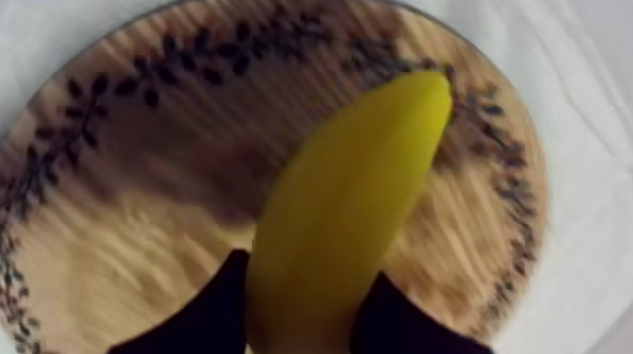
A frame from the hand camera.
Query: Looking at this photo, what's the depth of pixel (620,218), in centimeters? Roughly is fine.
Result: ~24 centimeters.
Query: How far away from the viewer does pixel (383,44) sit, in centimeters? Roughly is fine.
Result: ~14 centimeters.
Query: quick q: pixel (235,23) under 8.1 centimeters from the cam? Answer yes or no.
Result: No.
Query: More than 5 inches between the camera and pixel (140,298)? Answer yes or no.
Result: Yes.
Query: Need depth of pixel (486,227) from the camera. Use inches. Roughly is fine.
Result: ~8 inches.
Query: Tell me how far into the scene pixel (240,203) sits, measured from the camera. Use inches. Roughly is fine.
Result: ~6 inches.
